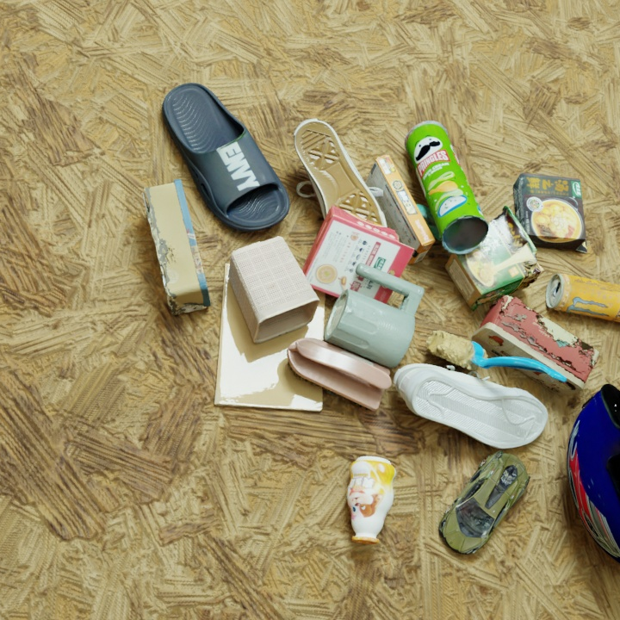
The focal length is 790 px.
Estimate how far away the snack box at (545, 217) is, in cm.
128.3
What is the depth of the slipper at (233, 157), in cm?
113.7
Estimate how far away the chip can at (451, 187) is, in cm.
117.9
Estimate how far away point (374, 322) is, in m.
1.06
